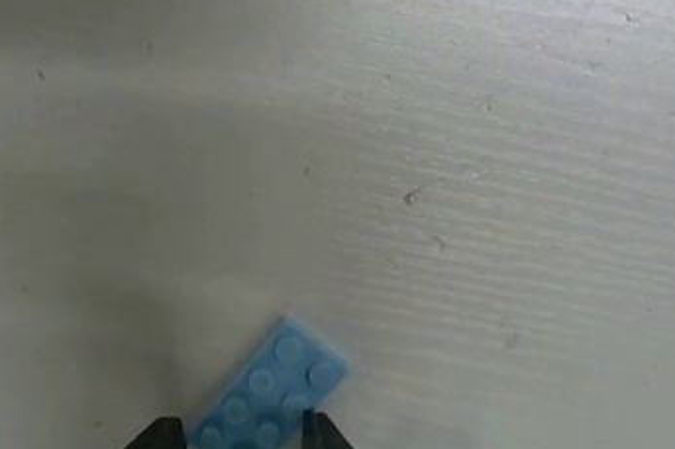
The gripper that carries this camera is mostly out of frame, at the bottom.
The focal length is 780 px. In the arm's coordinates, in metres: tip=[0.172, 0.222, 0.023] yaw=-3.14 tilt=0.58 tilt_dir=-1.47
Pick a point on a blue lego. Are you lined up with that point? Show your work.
Blue lego: pixel (293, 371)
Where the gripper would land: (242, 430)
Error right in the image: about 0.010 m
Error up in the image: about 0.012 m
Image right, in the arm's axes = (cos(yaw), sin(yaw)) = (cos(-3.14), sin(-3.14)) = (-1.000, -0.002)
Image up, in the arm's axes = (-sin(yaw), cos(yaw)) = (0.002, -1.000)
Move = error right * image right + error up * image up = 0.010 * (-1.000, -0.002) + 0.012 * (0.002, -1.000) = (-0.010, -0.012) m
Target = tip + move = (0.172, 0.222) + (-0.010, -0.012) = (0.162, 0.210) m
Distance to move = sqrt((-0.010)^2 + (-0.012)^2) = 0.016 m
Lined up (within 0.02 m)? 0.016 < 0.02, so yes
